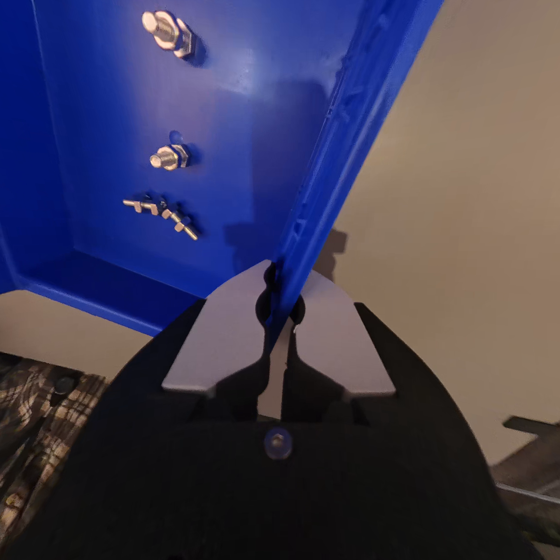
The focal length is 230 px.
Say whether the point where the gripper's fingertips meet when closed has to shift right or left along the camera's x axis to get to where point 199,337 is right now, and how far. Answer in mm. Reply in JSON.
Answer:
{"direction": "left", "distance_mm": 27}

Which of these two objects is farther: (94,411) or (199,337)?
(199,337)

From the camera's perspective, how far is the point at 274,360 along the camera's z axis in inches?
10.56

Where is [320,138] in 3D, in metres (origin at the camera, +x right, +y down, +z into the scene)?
(0.024, -0.085, 0.141)

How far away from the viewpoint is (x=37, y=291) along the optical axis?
196 millimetres

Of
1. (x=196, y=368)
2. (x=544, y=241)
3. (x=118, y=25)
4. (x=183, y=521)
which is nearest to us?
(x=183, y=521)

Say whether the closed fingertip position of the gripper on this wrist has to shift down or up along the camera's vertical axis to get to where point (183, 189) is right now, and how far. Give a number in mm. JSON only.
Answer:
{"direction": "up", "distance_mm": 60}

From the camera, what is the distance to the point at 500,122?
0.430ft

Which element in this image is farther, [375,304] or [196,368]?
[375,304]

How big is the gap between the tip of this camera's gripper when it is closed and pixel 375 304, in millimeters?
109

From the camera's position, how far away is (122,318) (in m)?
0.199

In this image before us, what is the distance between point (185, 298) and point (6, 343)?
1.136ft

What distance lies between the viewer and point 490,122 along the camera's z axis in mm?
132

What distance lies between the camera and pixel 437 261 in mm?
177

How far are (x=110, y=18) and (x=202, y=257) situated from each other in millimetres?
152

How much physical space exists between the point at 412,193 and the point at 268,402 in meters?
0.290

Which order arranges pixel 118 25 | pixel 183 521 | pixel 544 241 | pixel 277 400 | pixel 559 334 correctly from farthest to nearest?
1. pixel 277 400
2. pixel 559 334
3. pixel 544 241
4. pixel 118 25
5. pixel 183 521

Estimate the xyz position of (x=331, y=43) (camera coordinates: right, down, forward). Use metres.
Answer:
(0.027, -0.123, 0.123)

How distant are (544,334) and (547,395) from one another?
0.273ft

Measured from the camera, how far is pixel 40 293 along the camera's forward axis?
0.648 ft

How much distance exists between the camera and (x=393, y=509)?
41 millimetres

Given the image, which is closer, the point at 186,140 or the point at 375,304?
the point at 186,140

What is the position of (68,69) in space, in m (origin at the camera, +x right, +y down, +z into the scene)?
(-0.138, -0.137, 0.154)

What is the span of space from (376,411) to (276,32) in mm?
180

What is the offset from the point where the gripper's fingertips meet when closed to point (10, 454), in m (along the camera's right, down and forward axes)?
(-0.433, 0.290, 0.233)

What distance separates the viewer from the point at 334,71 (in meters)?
0.128

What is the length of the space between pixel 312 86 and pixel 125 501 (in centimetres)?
18.1
